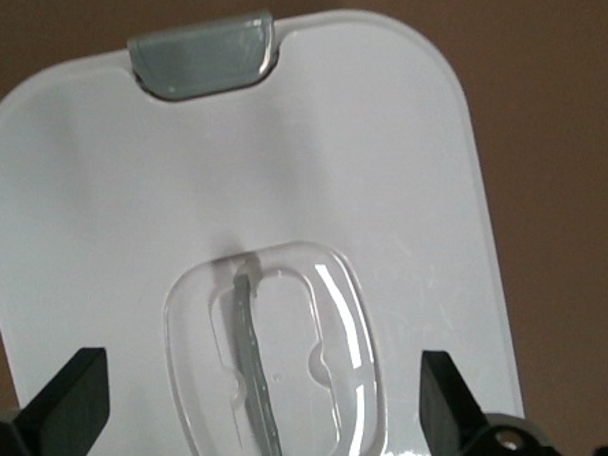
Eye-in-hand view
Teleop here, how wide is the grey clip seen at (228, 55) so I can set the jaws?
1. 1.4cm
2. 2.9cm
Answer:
2. 2.9cm
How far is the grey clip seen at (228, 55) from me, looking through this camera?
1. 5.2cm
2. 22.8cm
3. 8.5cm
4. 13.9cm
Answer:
2. 22.8cm
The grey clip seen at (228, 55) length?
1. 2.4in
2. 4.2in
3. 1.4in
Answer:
1. 2.4in
